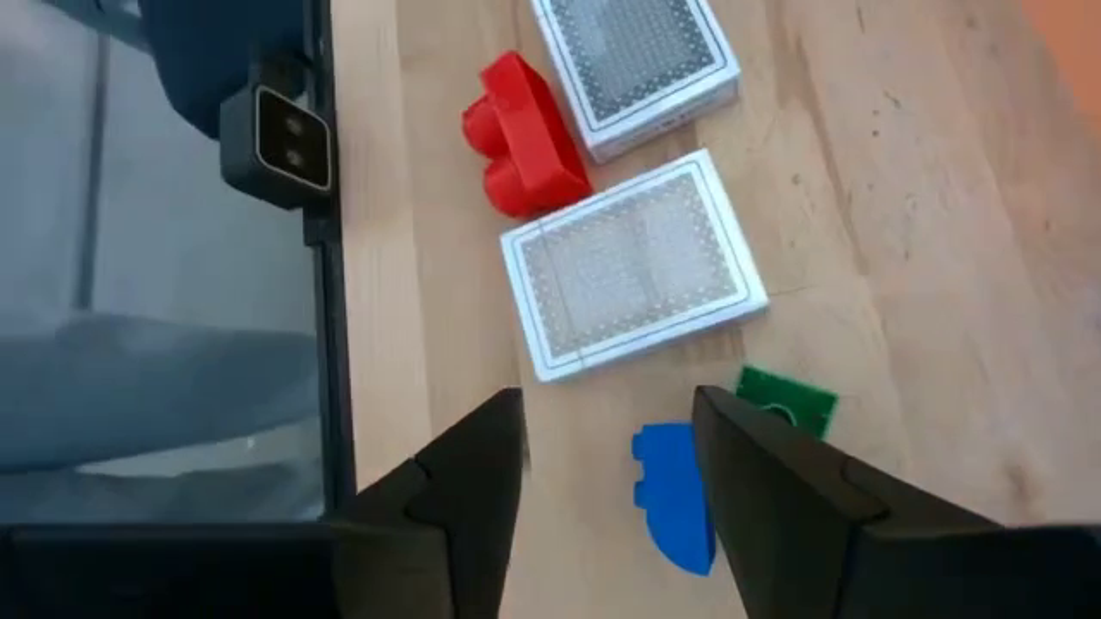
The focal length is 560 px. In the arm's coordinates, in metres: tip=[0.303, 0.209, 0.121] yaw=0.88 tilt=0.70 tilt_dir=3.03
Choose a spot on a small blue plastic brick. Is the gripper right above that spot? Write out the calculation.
Small blue plastic brick: at (675, 492)
Where the gripper would land: (704, 418)
Error right in the image: about -0.006 m
Error up in the image: about -0.024 m
Image right, in the arm's axes = (cos(yaw), sin(yaw)) = (cos(0.88), sin(0.88)) = (0.637, 0.771)
Image up, in the arm's axes = (-sin(yaw), cos(yaw)) = (-0.771, 0.637)
Move = error right * image right + error up * image up = -0.006 * (0.637, 0.771) + (-0.024) * (-0.771, 0.637) = (0.015, -0.020) m
Target = tip + move = (0.303, 0.209) + (0.015, -0.020) = (0.318, 0.189) m
Distance to move = sqrt(0.015^2 + (-0.020)^2) = 0.025 m
Lined up (within 0.02 m)? 0.025 >= 0.02, so no
